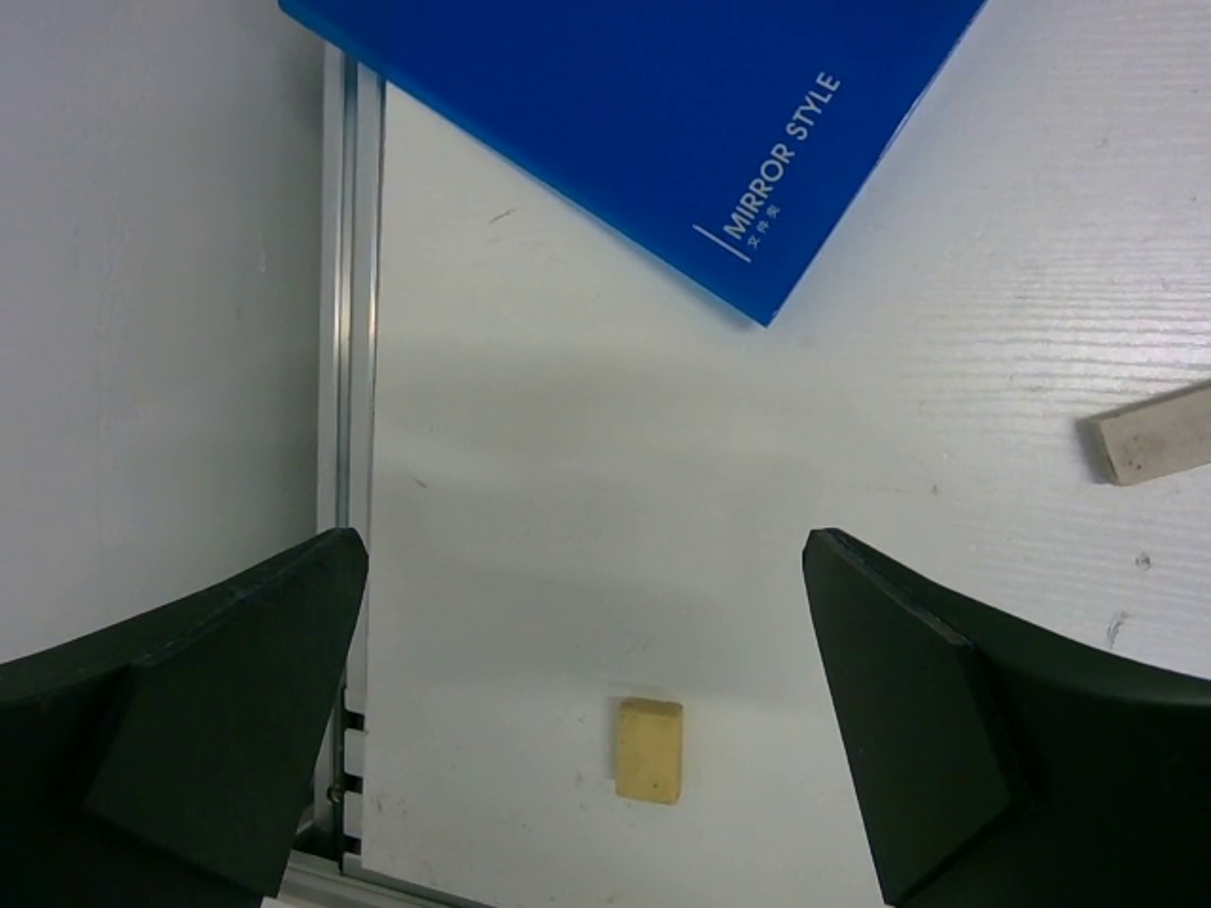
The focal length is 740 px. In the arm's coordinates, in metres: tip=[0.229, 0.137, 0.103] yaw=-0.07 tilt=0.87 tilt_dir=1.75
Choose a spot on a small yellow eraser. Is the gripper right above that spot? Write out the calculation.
Small yellow eraser: at (649, 723)
Going straight down, the gripper lands at: (685, 494)
Offset right in the picture ≈ -0.011 m
Offset up in the picture ≈ -0.079 m
Picture right, in the arm's axes = (cos(yaw), sin(yaw)) = (cos(-0.07), sin(-0.07)) = (0.998, -0.070)
Picture up, in the arm's axes = (-sin(yaw), cos(yaw)) = (0.070, 0.998)
Move = offset right · picture right + offset up · picture up = -0.011 · (0.998, -0.070) + (-0.079) · (0.070, 0.998) = (-0.017, -0.078) m
Goal = tip + move = (0.229, 0.137) + (-0.017, -0.078) = (0.212, 0.059) m
Length of the move = √((-0.017)² + (-0.078)²) = 0.080 m
Lined up (within 0.02 m)? 0.080 ≥ 0.02, so no
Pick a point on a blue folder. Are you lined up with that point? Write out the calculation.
Blue folder: at (716, 127)
Going straight down, the gripper lands at: (685, 494)
Offset right in the picture ≈ 0.014 m
Offset up in the picture ≈ 0.114 m
Picture right, in the arm's axes = (cos(yaw), sin(yaw)) = (cos(-0.07), sin(-0.07)) = (0.998, -0.070)
Picture up, in the arm's axes = (-sin(yaw), cos(yaw)) = (0.070, 0.998)
Move = offset right · picture right + offset up · picture up = 0.014 · (0.998, -0.070) + 0.114 · (0.070, 0.998) = (0.022, 0.113) m
Goal = tip + move = (0.229, 0.137) + (0.022, 0.113) = (0.251, 0.250) m
Length of the move = √(0.022² + 0.113²) = 0.115 m
Lined up (within 0.02 m)? 0.115 ≥ 0.02, so no
